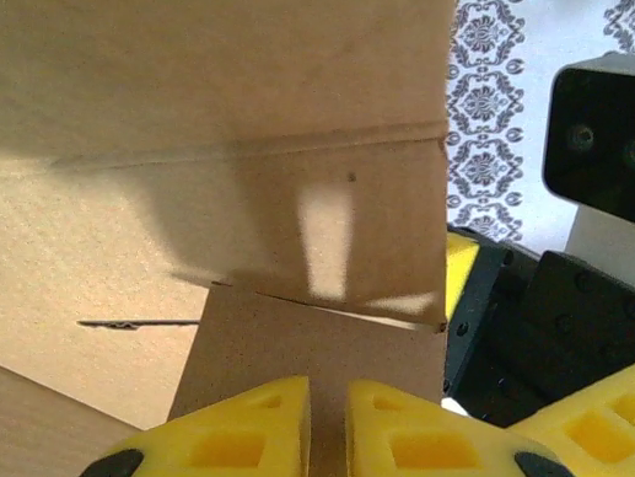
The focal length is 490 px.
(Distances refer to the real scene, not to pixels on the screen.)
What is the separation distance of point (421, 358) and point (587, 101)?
92 mm

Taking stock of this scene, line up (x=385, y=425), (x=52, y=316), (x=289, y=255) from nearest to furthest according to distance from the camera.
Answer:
1. (x=385, y=425)
2. (x=289, y=255)
3. (x=52, y=316)

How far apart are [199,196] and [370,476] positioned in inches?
2.12

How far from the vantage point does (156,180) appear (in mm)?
86

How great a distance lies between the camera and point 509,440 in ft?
0.220

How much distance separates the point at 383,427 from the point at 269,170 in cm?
4.4

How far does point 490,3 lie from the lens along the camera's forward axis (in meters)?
0.407

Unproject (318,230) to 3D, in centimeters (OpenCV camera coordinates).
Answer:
(0.0, -0.2, 9.1)

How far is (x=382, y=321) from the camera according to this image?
0.350 feet

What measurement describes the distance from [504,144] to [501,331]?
0.990ft

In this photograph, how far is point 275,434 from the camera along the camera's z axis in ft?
0.228

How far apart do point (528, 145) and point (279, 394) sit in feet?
1.354

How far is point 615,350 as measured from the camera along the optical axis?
138 mm

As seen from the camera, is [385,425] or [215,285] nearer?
[385,425]

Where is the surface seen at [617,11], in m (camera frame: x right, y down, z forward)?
(0.250, -0.189, 0.390)

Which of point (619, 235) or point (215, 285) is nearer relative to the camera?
point (215, 285)

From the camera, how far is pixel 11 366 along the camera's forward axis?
0.162 metres

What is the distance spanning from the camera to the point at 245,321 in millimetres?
103

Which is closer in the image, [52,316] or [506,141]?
[52,316]

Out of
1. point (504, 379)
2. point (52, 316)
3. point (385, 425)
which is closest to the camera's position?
point (385, 425)

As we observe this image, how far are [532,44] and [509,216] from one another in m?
0.152

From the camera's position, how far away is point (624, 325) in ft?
0.447

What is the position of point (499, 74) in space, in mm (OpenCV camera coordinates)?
(161, -145, 419)
